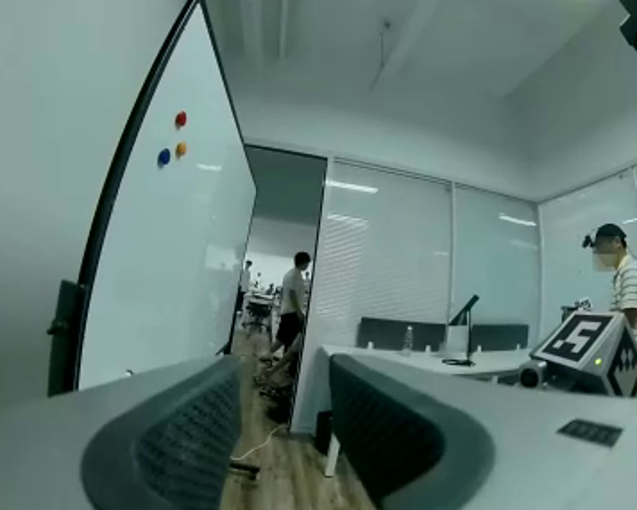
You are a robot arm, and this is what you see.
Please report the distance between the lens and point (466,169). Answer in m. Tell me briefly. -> Point (466,169) is at a depth of 2.38 m.
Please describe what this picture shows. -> The picture shows an office space with a large whiteboard on the left, desks, a glass partition, and an open doorway through which people are visible.
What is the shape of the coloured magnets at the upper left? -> The magnets are round.
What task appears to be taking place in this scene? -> Unclear; no manipulation is evident.
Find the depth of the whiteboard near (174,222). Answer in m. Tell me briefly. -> In camera coordinates, the whiteboard near (174,222) has a depth of 0.46 m.
